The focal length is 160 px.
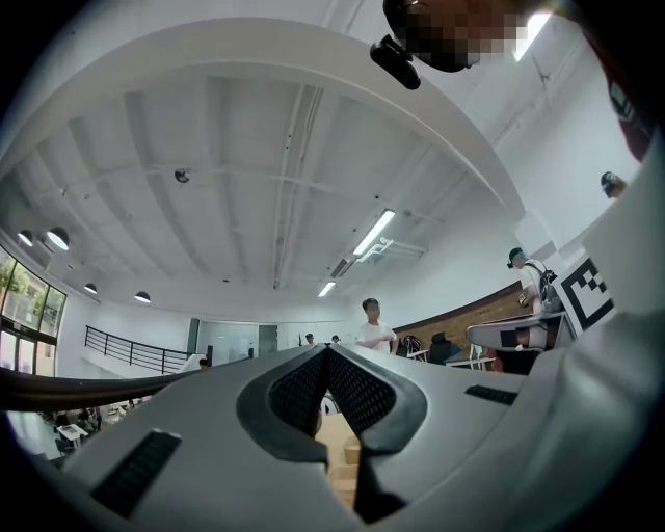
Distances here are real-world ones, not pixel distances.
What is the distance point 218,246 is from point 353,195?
3.177 meters

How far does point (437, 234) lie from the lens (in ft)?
8.704

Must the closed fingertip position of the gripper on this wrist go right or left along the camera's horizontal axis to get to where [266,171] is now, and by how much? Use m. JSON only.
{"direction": "left", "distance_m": 0.873}

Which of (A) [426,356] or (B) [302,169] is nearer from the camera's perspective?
(B) [302,169]

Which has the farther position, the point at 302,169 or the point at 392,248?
the point at 392,248

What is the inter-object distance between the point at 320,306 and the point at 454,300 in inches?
163.80

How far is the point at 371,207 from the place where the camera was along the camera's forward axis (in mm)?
2599

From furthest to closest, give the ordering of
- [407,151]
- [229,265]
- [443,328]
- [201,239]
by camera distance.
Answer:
[229,265] → [201,239] → [443,328] → [407,151]

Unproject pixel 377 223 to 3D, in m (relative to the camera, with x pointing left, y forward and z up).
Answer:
(-0.750, 2.212, 0.624)

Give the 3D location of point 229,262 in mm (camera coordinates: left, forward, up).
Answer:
(2657, 3845, 95)

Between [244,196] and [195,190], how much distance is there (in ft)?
2.774

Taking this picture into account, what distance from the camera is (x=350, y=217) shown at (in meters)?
2.796

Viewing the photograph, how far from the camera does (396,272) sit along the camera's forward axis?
3.669 m

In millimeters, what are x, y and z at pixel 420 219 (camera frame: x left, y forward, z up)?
(-1745, 2612, 866)

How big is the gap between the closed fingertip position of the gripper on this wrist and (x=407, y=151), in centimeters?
255.6

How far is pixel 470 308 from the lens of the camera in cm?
205.0

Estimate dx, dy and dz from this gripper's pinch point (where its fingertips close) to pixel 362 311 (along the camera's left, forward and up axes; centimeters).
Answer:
(-113.2, 480.1, -142.8)

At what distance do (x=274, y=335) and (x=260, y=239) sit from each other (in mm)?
3911

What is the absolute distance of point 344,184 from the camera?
2212 millimetres

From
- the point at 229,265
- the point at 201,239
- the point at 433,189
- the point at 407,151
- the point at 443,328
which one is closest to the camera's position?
the point at 407,151

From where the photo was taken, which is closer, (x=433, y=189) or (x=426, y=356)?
(x=433, y=189)

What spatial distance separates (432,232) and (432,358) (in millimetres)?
2336

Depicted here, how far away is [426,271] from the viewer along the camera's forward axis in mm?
2871

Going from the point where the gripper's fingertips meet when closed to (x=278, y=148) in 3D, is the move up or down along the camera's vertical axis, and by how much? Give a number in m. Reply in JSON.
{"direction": "up", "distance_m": 1.581}

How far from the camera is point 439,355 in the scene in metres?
1.871

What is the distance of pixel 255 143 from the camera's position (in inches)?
62.75

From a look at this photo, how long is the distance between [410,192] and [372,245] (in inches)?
44.37
